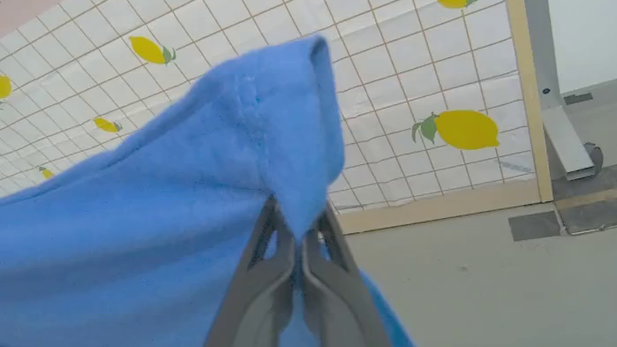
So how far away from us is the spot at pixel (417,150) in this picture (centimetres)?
71.9 centimetres.
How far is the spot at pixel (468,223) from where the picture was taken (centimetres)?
79.6 centimetres.
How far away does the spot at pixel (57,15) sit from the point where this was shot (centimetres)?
60.9 centimetres.
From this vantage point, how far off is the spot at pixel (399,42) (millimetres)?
589 millimetres.
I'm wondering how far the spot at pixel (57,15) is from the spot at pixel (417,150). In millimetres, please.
592 millimetres.
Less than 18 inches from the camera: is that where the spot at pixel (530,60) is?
No.
